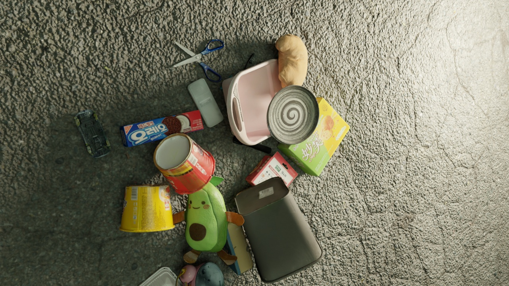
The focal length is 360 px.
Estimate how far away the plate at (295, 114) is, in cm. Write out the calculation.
Opposite edges: (292, 84), (292, 144)
Real span ≈ 17.8 cm
Apparent span = 144 - 84 = 60 px
Depth = focal length × real span / apparent span = 360 × 17.8 / 60 = 106.8 cm
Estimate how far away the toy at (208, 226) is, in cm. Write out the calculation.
Opposite edges: (222, 177), (222, 259)
Real span ≈ 22.1 cm
Apparent span = 259 - 177 = 82 px
Depth = focal length × real span / apparent span = 360 × 22.1 / 82 = 97.0 cm
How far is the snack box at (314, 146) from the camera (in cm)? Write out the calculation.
Opposite edges: (337, 113), (295, 163)
Real span ≈ 21.4 cm
Apparent span = √((337 - 295)² + (163 - 113)²) = 65 px
Depth = focal length × real span / apparent span = 360 × 21.4 / 65 = 118.5 cm
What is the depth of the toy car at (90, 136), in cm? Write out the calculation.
Opposite edges: (82, 111), (102, 156)
Real span ≈ 12.2 cm
Apparent span = √((102 - 82)² + (156 - 111)²) = 49 px
Depth = focal length × real span / apparent span = 360 × 12.2 / 49 = 89.6 cm
